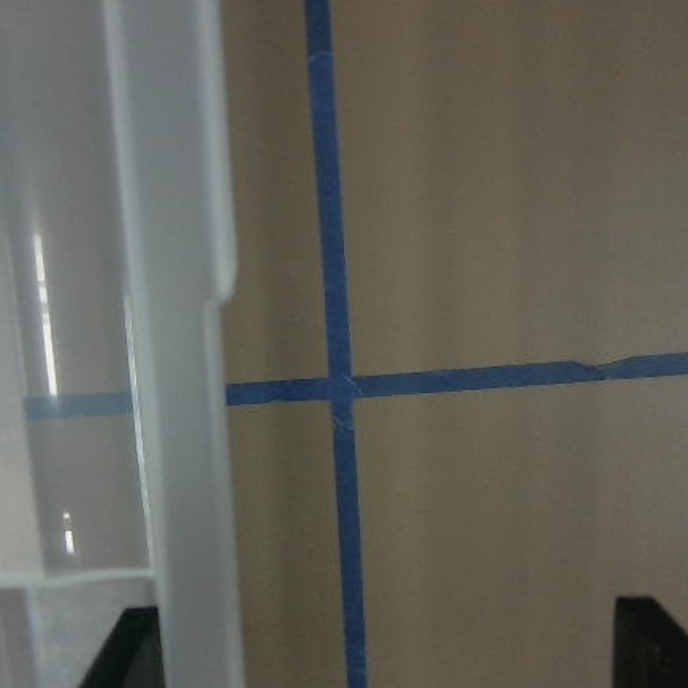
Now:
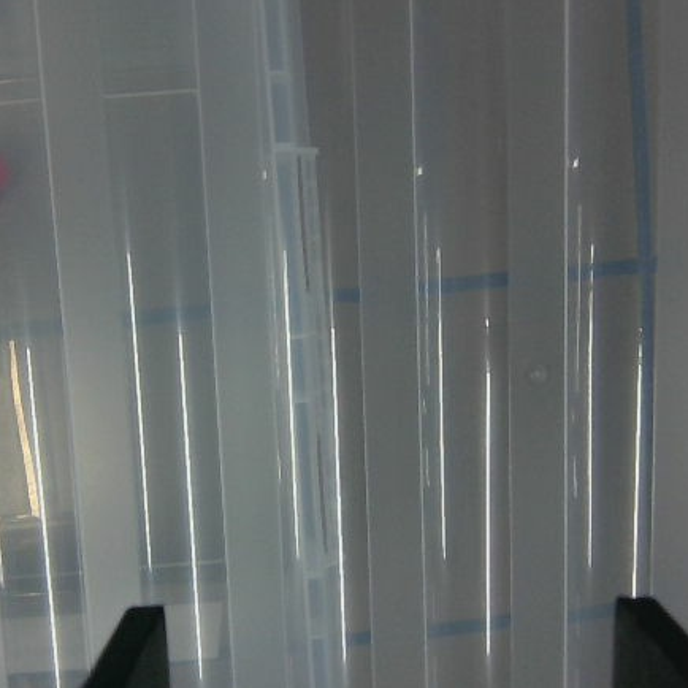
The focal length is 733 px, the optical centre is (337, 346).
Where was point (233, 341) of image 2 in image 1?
out of view
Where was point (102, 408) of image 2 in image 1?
out of view
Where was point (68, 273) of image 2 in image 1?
out of view
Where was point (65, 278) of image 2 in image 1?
out of view
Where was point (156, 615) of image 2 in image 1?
on the gripper
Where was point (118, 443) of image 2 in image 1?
out of view
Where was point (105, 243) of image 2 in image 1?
out of view
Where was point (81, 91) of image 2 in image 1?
out of view
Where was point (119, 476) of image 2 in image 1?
out of view
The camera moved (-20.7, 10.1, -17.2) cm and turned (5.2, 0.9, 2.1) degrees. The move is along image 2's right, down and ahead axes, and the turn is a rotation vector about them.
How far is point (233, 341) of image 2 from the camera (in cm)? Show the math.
Same point in image 1: out of view, so can't triangulate
Estimated depth ~ 30.3 cm
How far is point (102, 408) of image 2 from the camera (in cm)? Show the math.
Same point in image 1: out of view, so can't triangulate
Estimated depth ~ 30.2 cm
